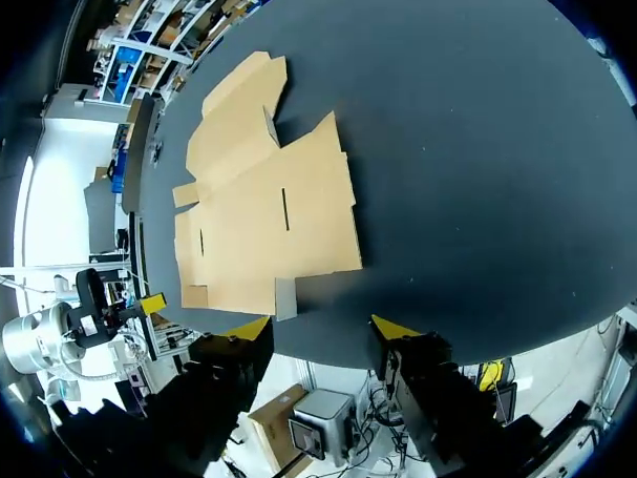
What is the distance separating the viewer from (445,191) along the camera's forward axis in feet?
0.460

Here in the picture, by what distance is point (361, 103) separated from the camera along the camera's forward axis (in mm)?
175

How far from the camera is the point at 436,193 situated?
0.474ft

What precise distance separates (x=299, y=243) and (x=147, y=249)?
0.689 metres

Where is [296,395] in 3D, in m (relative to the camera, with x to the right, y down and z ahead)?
(-0.133, 0.914, 1.057)

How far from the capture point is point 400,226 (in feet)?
0.527

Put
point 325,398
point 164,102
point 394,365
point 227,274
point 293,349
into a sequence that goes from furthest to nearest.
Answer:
point 164,102
point 325,398
point 227,274
point 293,349
point 394,365

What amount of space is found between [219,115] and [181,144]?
19.3cm

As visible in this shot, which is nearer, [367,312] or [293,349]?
[367,312]

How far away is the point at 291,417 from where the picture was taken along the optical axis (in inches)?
31.58

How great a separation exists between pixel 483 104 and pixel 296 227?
0.207 metres

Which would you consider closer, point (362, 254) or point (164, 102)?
point (362, 254)

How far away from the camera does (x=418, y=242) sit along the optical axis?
15.3cm

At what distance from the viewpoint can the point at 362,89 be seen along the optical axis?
17.3 cm

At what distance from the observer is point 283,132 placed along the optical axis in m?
0.228

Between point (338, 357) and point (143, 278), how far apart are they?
4.575 feet

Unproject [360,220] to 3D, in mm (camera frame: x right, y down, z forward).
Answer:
(34, -16, 179)

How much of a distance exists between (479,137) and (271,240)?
22.1 centimetres

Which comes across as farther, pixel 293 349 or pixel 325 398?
pixel 325 398

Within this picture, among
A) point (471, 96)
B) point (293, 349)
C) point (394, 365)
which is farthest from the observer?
point (293, 349)

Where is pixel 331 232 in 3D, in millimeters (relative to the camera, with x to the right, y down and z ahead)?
(11, -6, 193)

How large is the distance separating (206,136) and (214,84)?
14.5 cm

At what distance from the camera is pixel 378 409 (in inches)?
29.88
